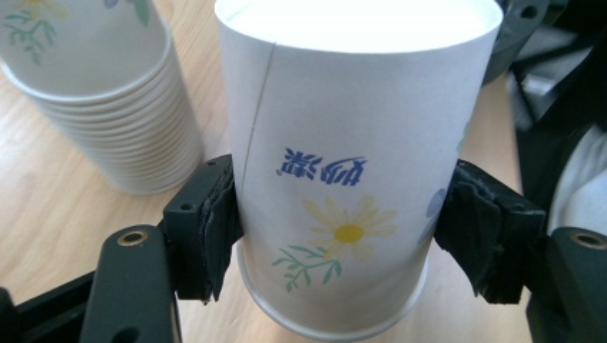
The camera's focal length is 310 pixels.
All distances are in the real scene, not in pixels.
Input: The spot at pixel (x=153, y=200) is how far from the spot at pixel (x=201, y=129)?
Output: About 6.6 centimetres.
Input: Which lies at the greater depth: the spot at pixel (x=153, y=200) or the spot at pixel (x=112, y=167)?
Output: The spot at pixel (x=153, y=200).
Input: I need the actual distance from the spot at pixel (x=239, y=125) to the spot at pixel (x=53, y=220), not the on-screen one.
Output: About 20.0 centimetres.
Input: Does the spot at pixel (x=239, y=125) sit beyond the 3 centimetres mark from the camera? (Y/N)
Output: Y.
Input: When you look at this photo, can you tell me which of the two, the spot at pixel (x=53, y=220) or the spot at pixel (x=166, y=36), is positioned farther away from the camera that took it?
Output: The spot at pixel (x=53, y=220).
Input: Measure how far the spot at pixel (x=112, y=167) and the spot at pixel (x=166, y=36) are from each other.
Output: About 8.5 centimetres.
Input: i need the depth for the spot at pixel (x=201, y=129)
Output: About 24.4 centimetres.
